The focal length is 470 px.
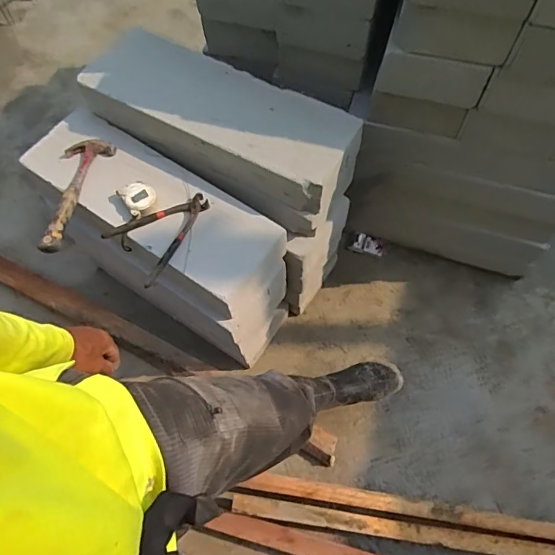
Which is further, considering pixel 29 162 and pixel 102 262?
pixel 102 262

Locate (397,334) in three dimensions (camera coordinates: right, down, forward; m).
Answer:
(0.360, 0.171, 1.419)

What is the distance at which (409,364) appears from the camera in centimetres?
137.8

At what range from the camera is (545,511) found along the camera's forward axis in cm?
121.1

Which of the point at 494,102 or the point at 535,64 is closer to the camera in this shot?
the point at 535,64

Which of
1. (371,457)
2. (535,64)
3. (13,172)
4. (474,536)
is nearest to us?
(535,64)

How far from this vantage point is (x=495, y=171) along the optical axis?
43.65 inches

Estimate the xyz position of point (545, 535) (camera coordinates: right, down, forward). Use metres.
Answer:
(0.621, 0.598, 1.092)

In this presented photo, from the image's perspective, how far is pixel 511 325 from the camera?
141.0 centimetres

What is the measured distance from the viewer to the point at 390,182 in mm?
1286

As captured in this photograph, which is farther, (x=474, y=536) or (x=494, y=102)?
(x=474, y=536)

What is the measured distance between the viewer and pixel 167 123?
1001mm

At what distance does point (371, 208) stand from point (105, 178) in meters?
0.766

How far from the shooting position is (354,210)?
1448 mm

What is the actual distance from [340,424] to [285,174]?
2.384 ft

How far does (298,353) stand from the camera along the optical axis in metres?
1.409

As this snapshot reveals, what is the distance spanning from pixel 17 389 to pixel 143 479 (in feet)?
0.570

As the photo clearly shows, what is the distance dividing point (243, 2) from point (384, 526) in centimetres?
124.1

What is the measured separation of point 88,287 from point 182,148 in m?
0.727

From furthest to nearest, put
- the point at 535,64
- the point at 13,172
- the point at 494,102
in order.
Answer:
1. the point at 13,172
2. the point at 494,102
3. the point at 535,64

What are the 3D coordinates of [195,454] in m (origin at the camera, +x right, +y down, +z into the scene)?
(-0.097, 0.208, 0.555)

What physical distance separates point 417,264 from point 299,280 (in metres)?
0.542

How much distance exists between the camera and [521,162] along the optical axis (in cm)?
105.6
